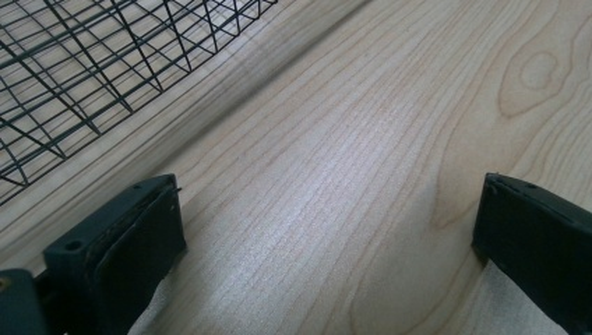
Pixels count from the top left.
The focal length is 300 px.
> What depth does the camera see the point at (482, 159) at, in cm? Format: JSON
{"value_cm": 10.7}
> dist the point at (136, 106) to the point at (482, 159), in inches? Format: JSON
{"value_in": 5.1}
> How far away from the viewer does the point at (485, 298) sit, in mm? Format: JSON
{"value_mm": 85}
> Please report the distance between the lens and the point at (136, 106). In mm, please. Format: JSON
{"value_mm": 116}
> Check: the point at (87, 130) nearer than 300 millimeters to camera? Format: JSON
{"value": true}
